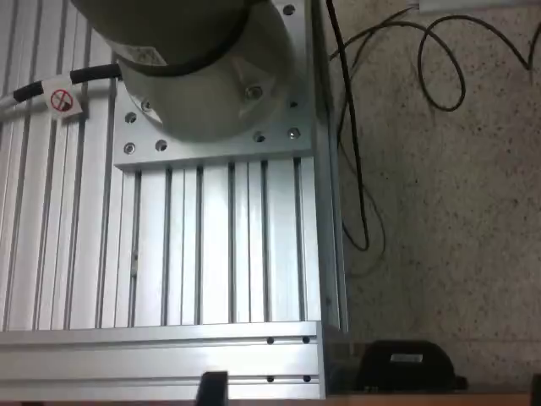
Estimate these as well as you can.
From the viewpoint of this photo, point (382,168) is 122.9cm away.
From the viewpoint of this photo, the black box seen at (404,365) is 72.9cm away.
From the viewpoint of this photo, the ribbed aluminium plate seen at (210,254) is 45.0cm away.
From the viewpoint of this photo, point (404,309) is 113.8cm away.
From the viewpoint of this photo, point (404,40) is 130.4cm away.
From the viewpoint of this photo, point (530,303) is 109.5cm away.
